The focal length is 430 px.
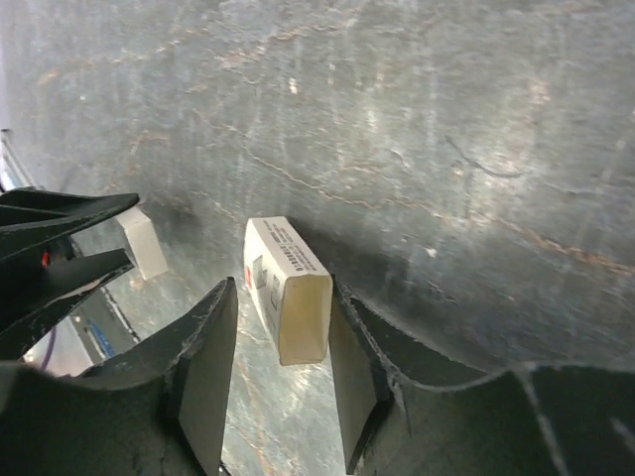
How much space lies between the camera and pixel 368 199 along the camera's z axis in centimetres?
14.3

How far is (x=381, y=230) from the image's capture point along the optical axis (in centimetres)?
14.1

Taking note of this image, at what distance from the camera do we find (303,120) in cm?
15.8

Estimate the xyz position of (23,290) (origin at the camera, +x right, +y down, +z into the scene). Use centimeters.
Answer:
(-16.9, 3.0, 23.3)

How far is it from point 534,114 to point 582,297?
0.04 meters

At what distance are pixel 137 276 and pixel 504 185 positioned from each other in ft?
0.91

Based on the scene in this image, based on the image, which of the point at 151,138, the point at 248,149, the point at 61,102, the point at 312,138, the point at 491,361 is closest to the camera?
the point at 491,361

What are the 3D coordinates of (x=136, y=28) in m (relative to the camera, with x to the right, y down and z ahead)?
(-0.108, -0.125, 0.246)

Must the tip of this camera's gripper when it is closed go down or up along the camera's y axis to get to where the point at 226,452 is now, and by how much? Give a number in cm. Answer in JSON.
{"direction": "down", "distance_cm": 11.1}

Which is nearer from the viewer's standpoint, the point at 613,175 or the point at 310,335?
the point at 613,175

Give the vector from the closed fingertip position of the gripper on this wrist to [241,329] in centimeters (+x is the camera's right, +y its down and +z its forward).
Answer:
(-2.6, 2.9, 6.6)

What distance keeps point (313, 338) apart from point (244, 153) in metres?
0.09

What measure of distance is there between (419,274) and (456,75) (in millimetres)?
57

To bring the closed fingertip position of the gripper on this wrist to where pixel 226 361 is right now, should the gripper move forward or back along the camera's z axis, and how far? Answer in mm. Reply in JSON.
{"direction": "back", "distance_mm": 31}

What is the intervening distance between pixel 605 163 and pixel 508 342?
0.05 metres

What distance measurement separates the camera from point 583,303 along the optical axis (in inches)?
4.03

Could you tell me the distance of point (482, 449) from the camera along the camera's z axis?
0.04m

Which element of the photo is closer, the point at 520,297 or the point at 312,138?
the point at 520,297

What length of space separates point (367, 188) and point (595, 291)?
6.8cm

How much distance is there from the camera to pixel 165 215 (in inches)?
10.24

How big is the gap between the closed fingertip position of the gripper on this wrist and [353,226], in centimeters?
3.3

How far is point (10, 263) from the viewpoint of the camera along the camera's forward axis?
22.7cm

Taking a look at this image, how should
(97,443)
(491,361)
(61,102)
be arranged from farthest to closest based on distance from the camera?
(61,102) > (491,361) > (97,443)

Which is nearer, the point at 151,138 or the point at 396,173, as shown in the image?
the point at 396,173

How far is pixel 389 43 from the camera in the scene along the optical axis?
12.7cm

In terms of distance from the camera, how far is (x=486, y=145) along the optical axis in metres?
0.11

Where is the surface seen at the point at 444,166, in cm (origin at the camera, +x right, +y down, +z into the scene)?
(3.5, -2.0, 12.1)
